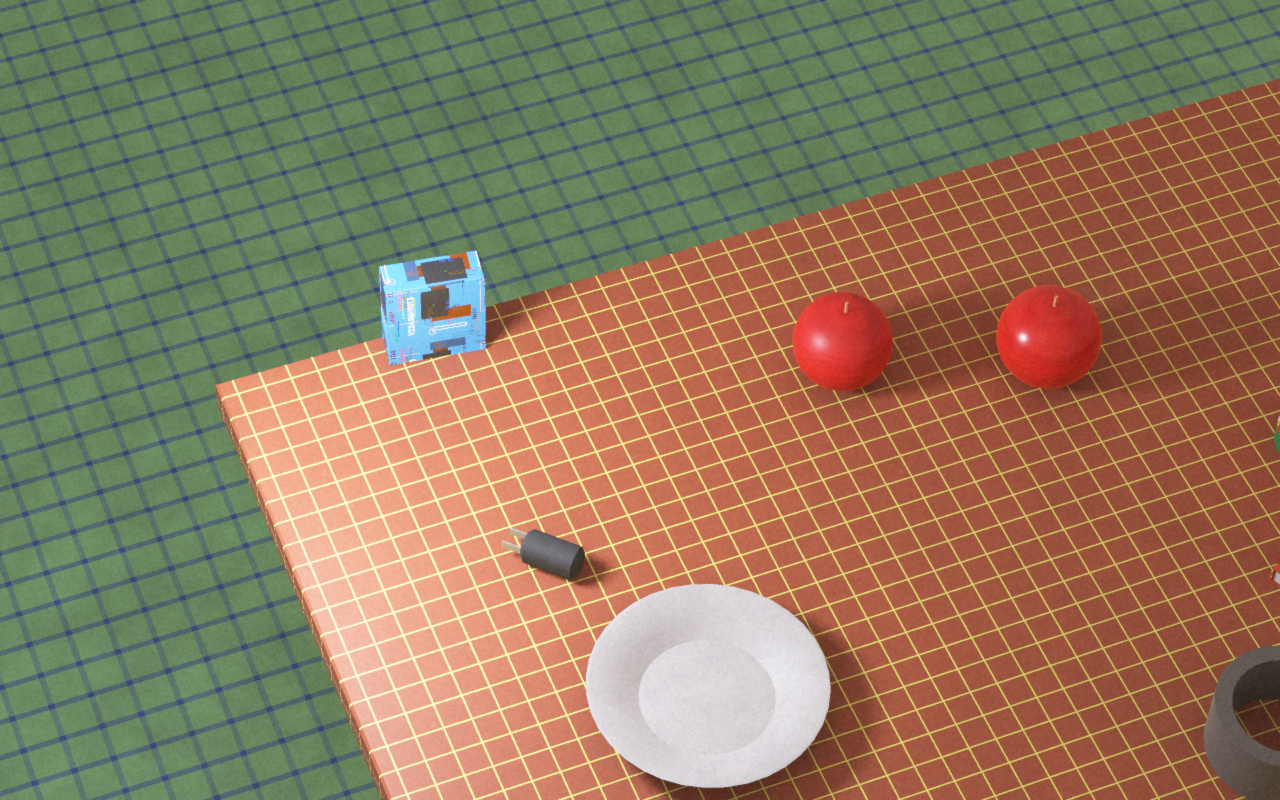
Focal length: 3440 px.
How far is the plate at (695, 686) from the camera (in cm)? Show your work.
Physical size ~ 16.7 cm
Opposite edges: (586, 686), (829, 686)
Apparent size = 829 - 586 = 243 px
Depth = focal length * physical size / apparent size = 3440 * 16.7 / 243 = 236.4 cm
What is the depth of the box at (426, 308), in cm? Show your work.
Physical size ~ 7.7 cm
Opposite edges: (381, 316), (484, 299)
Apparent size = sqrt((484 - 381)**2 + (316 - 299)**2) = 104 px
Depth = focal length * physical size / apparent size = 3440 * 7.7 / 104 = 254.7 cm
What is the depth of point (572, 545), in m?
2.429
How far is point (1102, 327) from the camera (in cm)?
260.0
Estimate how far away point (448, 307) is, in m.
2.522
